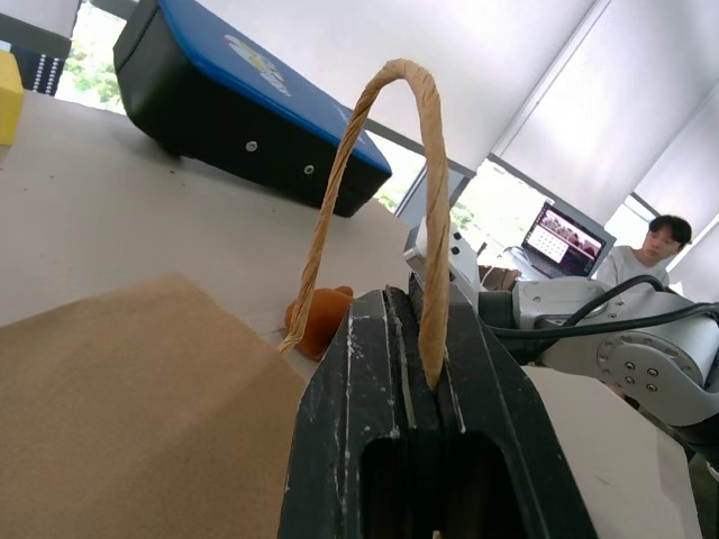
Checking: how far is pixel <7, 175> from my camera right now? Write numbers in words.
Thirty-three centimetres.
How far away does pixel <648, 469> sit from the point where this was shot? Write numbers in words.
Fifty-one centimetres.
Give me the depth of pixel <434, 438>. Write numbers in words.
Six centimetres.
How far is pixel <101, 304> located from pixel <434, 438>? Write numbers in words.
Twenty-seven centimetres.
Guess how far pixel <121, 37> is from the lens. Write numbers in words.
Fifty centimetres.
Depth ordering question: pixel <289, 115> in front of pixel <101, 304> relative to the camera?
No.
